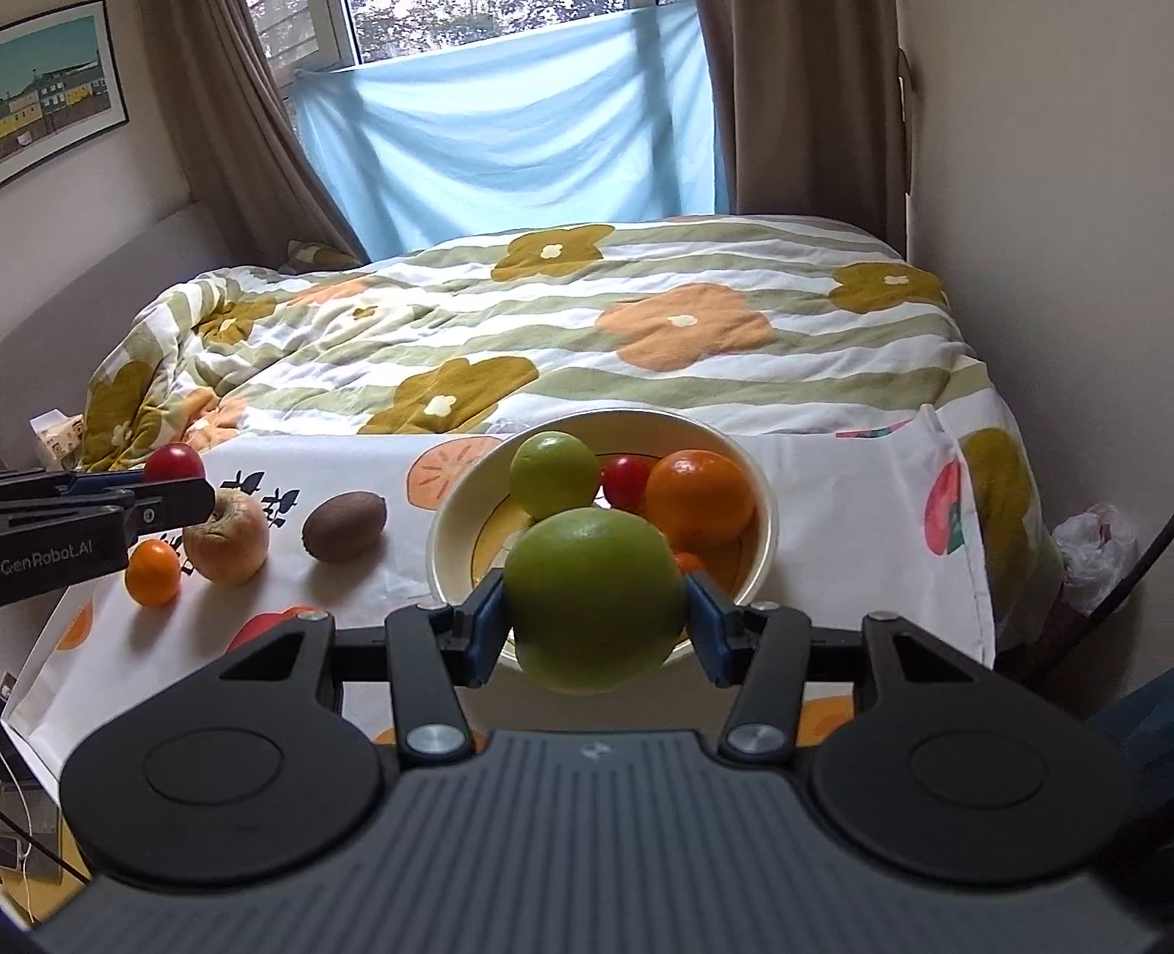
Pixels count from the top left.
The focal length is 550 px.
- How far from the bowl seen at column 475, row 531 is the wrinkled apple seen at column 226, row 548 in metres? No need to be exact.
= 0.19
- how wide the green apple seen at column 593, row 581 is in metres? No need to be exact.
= 0.04
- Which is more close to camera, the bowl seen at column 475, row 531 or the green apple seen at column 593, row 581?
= green apple
